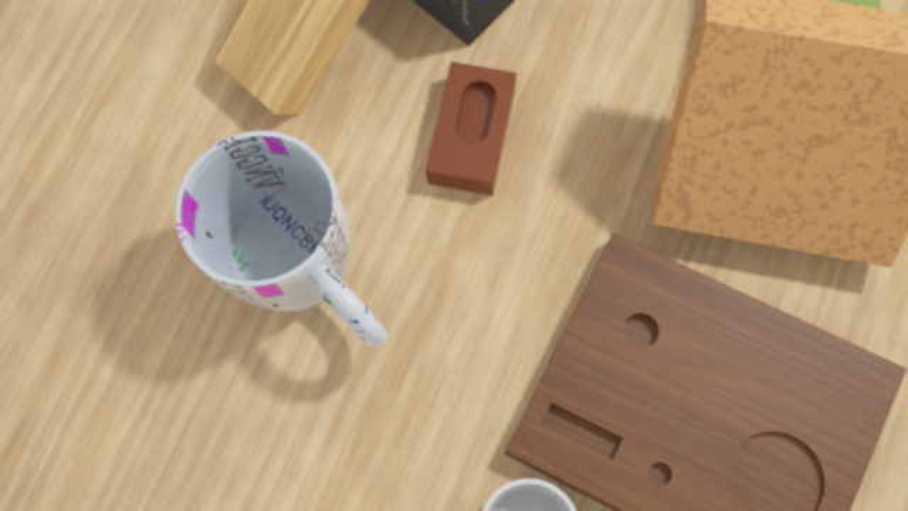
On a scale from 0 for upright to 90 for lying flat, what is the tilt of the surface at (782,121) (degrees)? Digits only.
34
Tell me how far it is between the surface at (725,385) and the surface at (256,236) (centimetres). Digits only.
24.5
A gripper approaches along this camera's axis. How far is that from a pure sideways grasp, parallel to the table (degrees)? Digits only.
74
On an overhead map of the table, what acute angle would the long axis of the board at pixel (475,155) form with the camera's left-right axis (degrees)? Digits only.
78
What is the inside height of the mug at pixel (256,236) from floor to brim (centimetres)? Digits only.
7.1
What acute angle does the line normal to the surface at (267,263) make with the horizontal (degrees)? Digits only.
90
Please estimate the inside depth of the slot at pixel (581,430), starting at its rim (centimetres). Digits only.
0.6
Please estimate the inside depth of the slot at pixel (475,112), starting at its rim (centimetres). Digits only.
0.7
